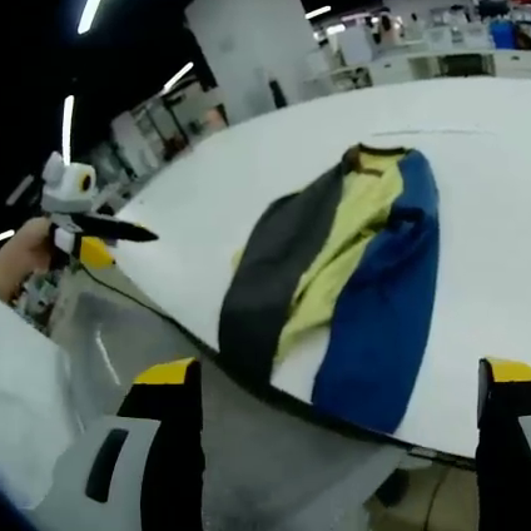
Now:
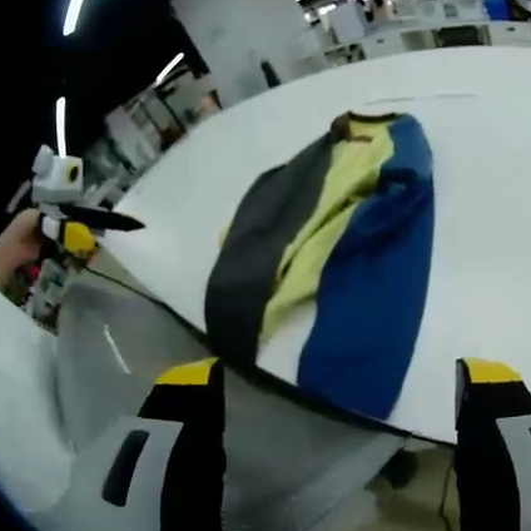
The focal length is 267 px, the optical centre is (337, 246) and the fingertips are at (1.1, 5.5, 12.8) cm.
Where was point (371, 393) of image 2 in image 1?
[379, 411]
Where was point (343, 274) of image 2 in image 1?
[356, 305]
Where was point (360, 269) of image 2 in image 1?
[371, 301]
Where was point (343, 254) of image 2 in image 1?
[356, 286]
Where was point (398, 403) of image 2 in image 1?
[405, 419]
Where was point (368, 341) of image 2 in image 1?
[378, 365]
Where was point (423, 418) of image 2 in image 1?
[428, 430]
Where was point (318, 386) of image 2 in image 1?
[332, 405]
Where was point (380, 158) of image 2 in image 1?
[390, 195]
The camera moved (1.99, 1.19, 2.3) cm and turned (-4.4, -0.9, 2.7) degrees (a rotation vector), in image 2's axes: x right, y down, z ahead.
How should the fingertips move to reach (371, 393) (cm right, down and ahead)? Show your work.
Same point in image 1: (379, 411)
Lens distortion: too large to triangulate
Depth ≈ 17.7 cm
Right of the camera ≈ 2.5 cm
Down from the camera ≈ 11.0 cm
From the fingertips = (right, down, depth) − fingertips = (2.5, 11.0, 17.7) − (1.1, 5.5, 12.8) = (1.4, 5.5, 4.9) cm
Is that point where the fingertips would close? no
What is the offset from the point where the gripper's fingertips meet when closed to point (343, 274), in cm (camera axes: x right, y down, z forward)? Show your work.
Same point in image 1: (356, 305)
Lens distortion: small
With the camera's turn undone = (356, 305) rotated by (4.4, 0.9, -2.7) degrees = (362, 283)
Shift in x = 362 − 343 = 19 px
Pixels from centre = 362 − 337 = 25 px
Depth = (focal length × move right − pixels from centre × move ahead) ÷ shift = (267 × 1.99 − 25 × 2.3) ÷ 19 = (531.33 − 57.5) ÷ 19 = 473.83 ÷ 19 = 24.9 cm
Right of the camera = (x − centre x) × depth ÷ focal length = (343 − 337) × 24.9 ÷ 267 = 0.6 cm
Down from the camera = (y − centre y) × depth ÷ focal length = (274 − 246) × 24.9 ÷ 267 = 2.6 cm
From the fingertips = (right, down, depth) − fingertips = (0.6, 2.6, 24.9) − (1.1, 5.5, 12.8) = (-0.5, -2.9, 12.1) cm
Is that point where the fingertips would close? no
